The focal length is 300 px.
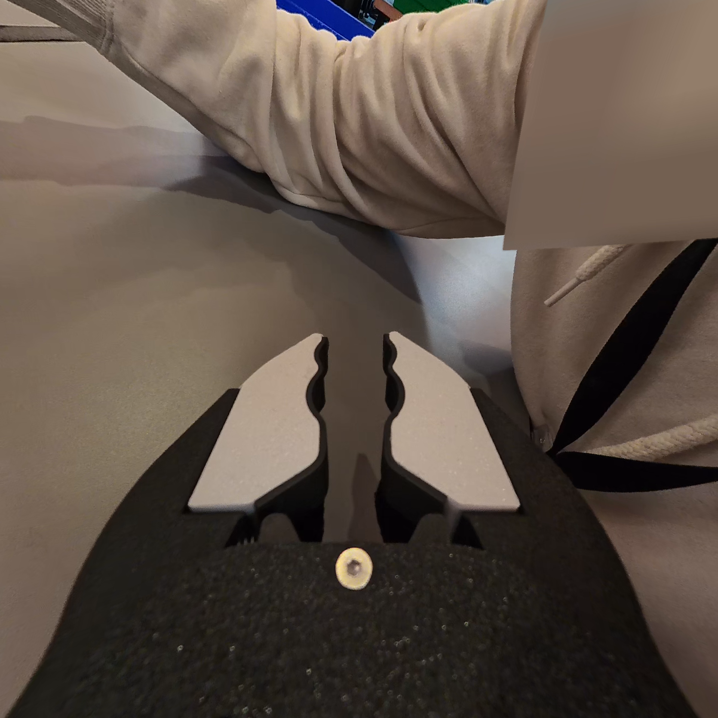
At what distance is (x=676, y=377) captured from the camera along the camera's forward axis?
16.3 centimetres

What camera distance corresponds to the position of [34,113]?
23.8cm

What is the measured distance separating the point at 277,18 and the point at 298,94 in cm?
4.6

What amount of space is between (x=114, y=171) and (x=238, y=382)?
20.9 cm

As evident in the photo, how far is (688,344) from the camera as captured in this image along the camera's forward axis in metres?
0.156

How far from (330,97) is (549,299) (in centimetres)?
23.7

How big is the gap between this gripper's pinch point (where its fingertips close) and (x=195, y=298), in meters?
0.132

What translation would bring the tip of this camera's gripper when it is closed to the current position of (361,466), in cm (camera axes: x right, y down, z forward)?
(0.3, 7.8, 4.8)

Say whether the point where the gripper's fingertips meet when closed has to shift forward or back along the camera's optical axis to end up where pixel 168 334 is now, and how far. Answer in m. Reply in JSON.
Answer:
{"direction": "forward", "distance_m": 0.043}

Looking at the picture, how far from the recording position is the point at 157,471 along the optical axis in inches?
2.70

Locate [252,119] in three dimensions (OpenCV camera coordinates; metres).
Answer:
(-0.088, -0.197, 0.247)

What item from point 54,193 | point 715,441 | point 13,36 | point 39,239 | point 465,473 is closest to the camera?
point 465,473

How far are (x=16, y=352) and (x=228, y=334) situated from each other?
0.099 metres

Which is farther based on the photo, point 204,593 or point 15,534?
point 15,534

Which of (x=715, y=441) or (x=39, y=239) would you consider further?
(x=39, y=239)

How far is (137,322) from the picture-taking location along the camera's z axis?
0.183m

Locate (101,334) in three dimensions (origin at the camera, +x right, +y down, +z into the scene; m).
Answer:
(-0.146, -0.014, 0.171)

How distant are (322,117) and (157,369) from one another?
0.772 ft

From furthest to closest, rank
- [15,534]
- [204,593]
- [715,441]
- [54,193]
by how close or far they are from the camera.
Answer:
[54,193] > [715,441] > [15,534] > [204,593]

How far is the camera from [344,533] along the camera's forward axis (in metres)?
0.166

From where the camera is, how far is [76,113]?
10.09 inches

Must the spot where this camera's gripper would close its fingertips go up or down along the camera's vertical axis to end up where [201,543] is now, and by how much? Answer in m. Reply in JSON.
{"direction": "down", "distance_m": 0.044}

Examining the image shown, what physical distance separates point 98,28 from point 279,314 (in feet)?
0.681

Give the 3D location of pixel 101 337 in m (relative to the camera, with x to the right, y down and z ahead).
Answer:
(-0.145, -0.012, 0.170)

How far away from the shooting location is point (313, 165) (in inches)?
10.84

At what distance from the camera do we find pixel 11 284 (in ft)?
0.546

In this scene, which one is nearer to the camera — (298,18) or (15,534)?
(15,534)
